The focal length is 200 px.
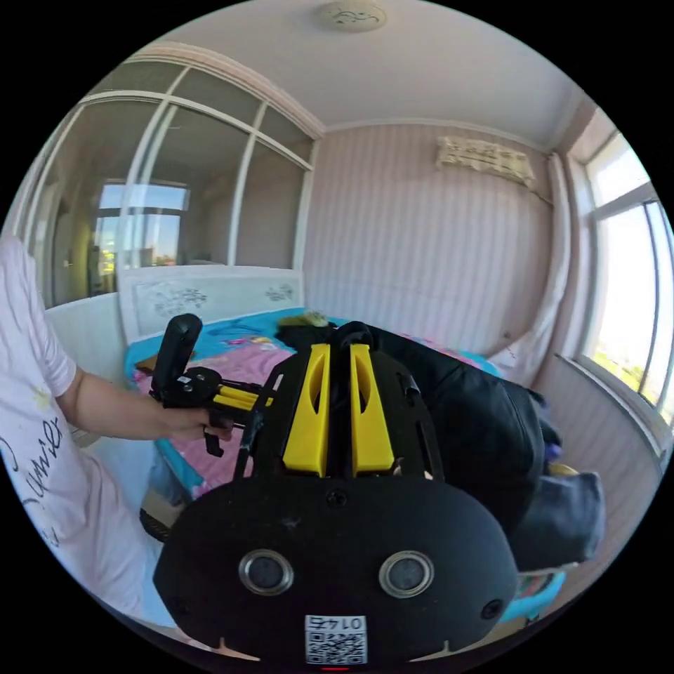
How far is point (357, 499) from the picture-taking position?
0.144 ft

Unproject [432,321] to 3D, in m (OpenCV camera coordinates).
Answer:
(1.006, -0.226, 1.887)

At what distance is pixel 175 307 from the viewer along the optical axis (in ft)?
4.09

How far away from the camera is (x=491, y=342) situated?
5.382ft

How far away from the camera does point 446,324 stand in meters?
1.83

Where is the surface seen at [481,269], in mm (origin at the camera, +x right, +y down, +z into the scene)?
(1410, -705, 1504)

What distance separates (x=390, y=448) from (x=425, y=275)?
81.40 inches

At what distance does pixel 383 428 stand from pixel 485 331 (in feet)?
7.17

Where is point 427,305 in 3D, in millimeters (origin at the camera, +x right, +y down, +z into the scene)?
(944, -394, 1864)

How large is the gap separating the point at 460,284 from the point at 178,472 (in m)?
2.34

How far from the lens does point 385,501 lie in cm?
4.3

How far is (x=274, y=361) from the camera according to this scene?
3.718 ft

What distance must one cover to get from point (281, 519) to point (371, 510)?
24mm

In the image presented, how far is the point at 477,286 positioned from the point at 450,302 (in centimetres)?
32.6

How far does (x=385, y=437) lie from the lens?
66mm

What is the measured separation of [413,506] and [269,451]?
5.0cm

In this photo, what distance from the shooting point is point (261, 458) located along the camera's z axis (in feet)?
0.19

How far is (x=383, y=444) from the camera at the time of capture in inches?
2.51
